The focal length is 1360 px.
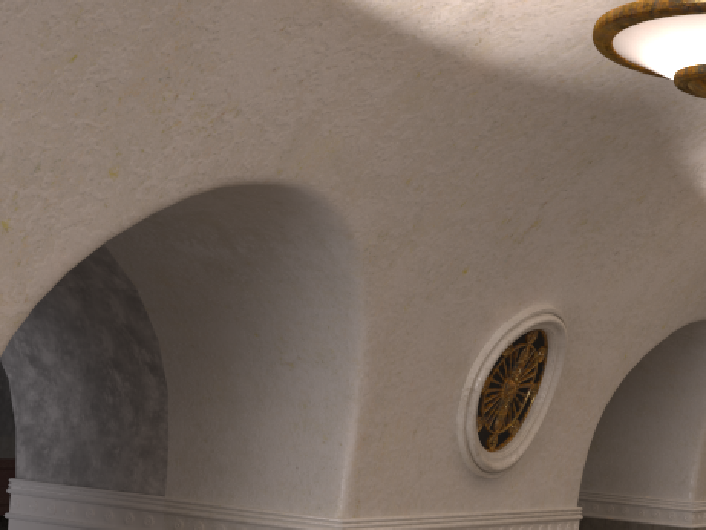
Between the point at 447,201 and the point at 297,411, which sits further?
the point at 297,411

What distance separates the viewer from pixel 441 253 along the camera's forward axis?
300 inches

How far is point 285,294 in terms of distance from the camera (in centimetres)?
758

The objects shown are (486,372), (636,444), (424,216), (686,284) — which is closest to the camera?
(424,216)

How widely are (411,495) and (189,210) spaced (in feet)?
7.57

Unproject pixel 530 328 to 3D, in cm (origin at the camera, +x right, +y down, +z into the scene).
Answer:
(115, 41, 877)

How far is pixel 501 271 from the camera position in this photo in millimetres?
8217

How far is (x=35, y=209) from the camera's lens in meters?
5.35

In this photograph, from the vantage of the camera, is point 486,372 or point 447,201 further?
point 486,372

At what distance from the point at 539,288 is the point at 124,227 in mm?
3656

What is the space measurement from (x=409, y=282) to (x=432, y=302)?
13.6 inches

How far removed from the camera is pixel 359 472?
7742 mm

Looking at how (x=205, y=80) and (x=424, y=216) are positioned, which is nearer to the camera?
(x=205, y=80)

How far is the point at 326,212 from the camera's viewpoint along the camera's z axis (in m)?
6.73

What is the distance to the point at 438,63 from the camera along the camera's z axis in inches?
247

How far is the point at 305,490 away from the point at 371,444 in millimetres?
459

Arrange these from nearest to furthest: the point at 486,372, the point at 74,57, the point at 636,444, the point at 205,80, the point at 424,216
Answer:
1. the point at 74,57
2. the point at 205,80
3. the point at 424,216
4. the point at 486,372
5. the point at 636,444

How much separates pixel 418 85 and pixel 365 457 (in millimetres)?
2406

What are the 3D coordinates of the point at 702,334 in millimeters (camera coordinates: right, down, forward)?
(3104, 608, 11858)

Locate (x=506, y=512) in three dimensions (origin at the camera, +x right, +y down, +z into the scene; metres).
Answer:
(1.06, 1.71, 9.28)

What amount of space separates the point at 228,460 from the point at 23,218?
3131 millimetres

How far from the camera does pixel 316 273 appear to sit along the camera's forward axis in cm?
731

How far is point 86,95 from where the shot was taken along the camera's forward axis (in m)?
5.21
